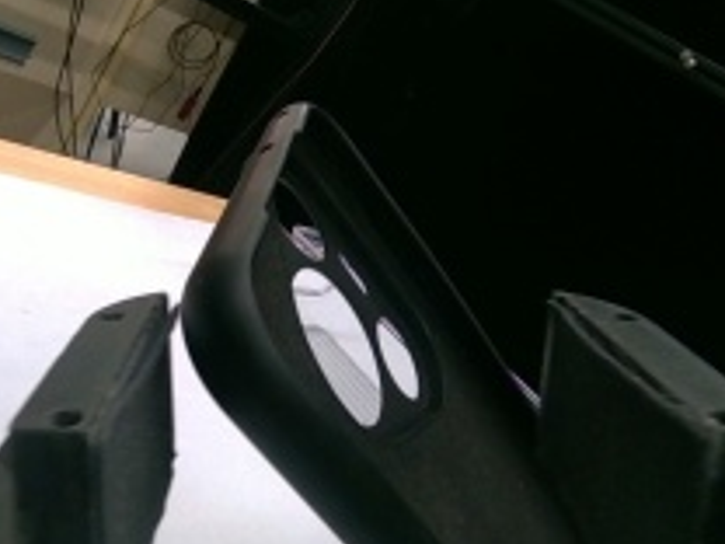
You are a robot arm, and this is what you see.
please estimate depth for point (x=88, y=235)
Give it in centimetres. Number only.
45.0
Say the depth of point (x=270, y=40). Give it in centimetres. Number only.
151.9
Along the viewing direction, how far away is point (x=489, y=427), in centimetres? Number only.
17.2
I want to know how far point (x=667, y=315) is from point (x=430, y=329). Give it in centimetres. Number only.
117.0
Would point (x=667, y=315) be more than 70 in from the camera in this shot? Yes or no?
No
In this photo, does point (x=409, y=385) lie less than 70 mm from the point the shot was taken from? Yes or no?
No
